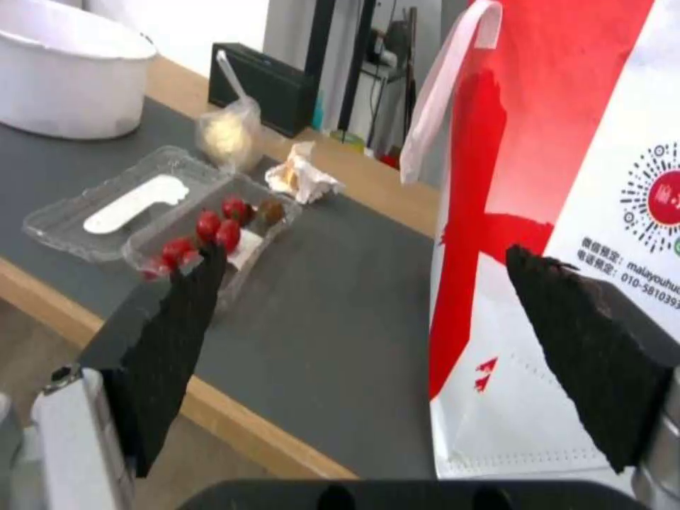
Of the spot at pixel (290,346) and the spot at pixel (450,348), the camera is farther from the spot at pixel (290,346).
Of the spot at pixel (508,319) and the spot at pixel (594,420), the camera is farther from the spot at pixel (508,319).
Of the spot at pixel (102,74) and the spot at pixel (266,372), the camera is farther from the spot at pixel (102,74).
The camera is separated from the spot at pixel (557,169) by 19.4cm.
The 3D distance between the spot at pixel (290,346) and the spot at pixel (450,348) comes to 14.2cm.
